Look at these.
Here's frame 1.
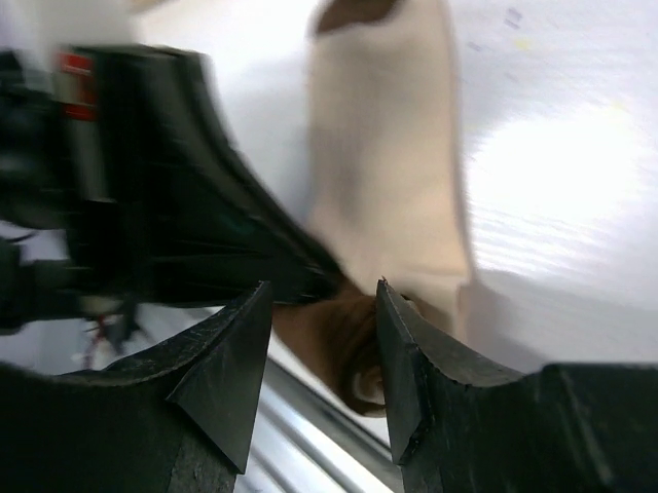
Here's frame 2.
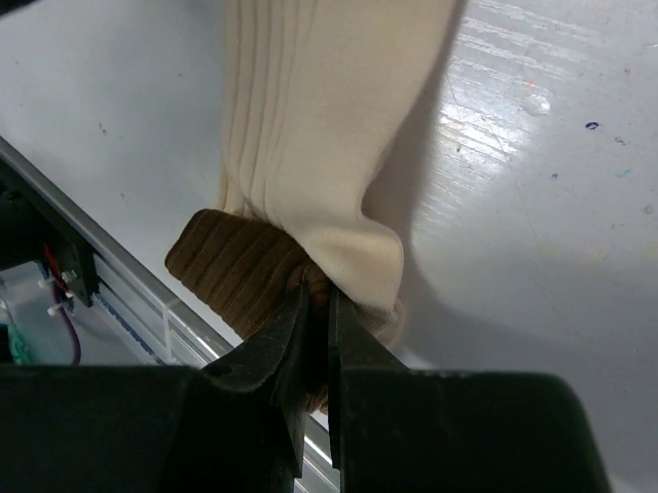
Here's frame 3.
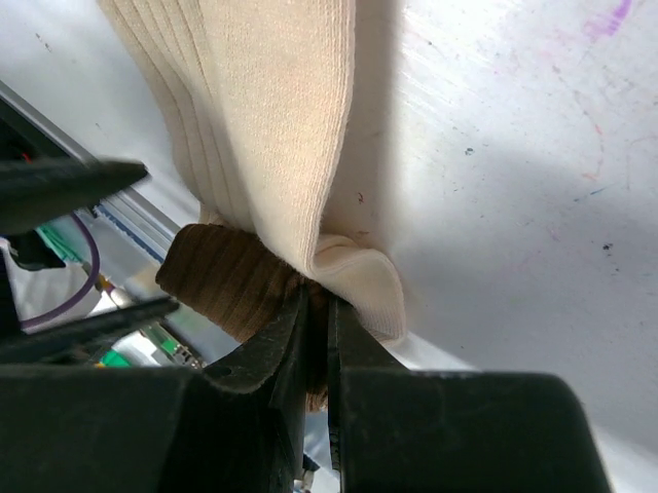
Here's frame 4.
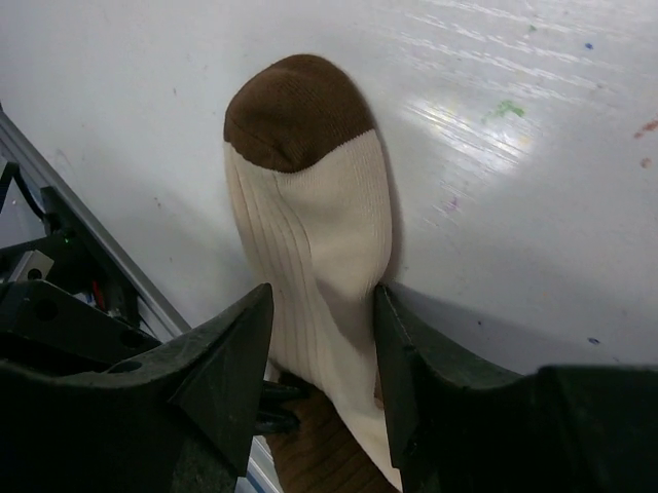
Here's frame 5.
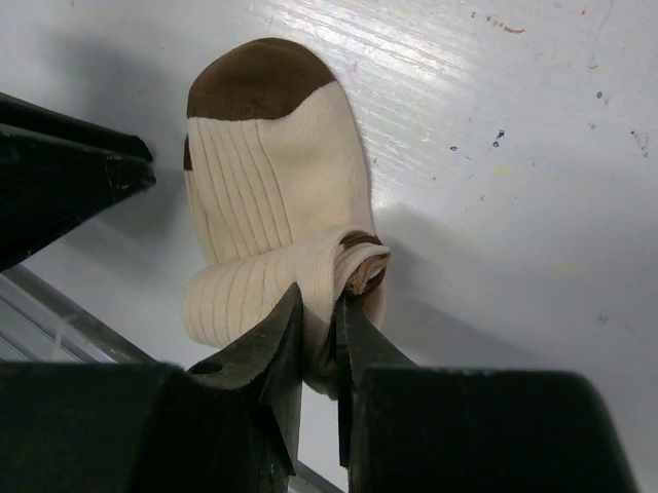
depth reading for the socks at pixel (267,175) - 17.1cm.
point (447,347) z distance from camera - 16.8cm.
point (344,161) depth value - 16.2cm.
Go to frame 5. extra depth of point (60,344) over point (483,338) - 9.8cm.
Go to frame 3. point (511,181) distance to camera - 7.4cm.
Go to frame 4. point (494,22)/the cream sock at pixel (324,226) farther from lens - The cream sock at pixel (324,226).
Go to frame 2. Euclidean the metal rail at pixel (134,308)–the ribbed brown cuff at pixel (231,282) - 20.5cm.
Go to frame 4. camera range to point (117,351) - 15.8cm.
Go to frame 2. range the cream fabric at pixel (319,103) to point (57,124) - 25.3cm.
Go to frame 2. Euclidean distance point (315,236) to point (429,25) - 6.8cm.
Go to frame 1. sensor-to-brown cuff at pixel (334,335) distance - 16.3cm.
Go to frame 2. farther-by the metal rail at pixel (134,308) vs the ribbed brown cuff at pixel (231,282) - 16.3cm.
